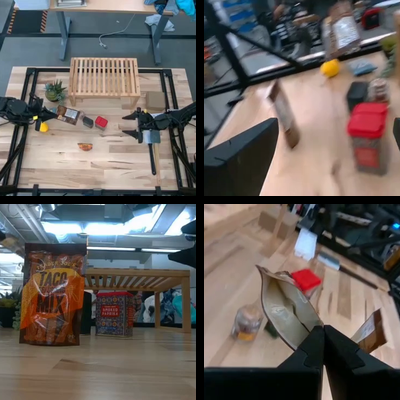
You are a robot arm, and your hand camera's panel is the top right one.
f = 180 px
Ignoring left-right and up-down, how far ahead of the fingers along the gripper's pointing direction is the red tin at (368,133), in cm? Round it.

9 cm

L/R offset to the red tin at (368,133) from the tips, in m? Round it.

right 0.05 m

